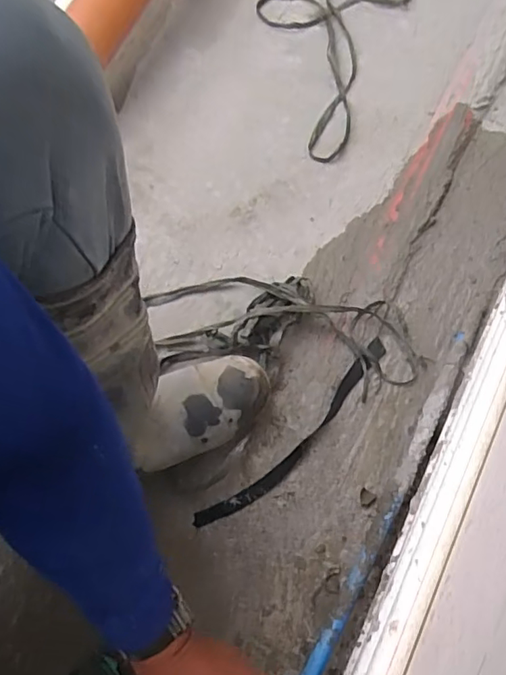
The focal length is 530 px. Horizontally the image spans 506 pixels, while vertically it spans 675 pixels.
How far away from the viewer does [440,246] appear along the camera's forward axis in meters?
0.816

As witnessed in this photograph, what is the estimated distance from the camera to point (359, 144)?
94.4cm

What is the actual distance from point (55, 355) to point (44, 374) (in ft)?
0.050

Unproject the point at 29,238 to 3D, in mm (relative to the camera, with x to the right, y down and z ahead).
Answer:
(-142, -60, 397)

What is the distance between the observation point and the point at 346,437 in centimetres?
70.5

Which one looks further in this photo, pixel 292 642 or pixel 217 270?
pixel 217 270

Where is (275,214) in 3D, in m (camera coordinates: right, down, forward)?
(0.044, -0.189, 0.900)

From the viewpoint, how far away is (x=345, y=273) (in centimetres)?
82.6

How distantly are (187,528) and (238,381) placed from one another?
0.202 meters

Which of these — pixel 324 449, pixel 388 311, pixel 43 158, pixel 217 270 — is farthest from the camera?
pixel 217 270

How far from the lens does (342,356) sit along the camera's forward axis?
0.748m

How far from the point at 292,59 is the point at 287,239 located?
0.373m

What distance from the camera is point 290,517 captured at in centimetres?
67.2

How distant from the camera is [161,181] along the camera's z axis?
3.117 feet

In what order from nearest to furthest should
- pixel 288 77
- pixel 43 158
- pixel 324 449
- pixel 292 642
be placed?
pixel 43 158 → pixel 292 642 → pixel 324 449 → pixel 288 77

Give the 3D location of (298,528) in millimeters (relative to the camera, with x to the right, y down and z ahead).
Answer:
(61, 249, 663)

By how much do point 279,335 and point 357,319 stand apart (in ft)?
0.385

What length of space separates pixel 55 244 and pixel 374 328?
472 millimetres

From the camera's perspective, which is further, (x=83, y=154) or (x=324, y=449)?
(x=324, y=449)

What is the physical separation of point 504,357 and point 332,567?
0.354 meters

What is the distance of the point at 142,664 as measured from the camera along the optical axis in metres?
0.449

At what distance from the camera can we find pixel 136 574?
43.7cm

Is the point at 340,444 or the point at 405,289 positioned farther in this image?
the point at 405,289
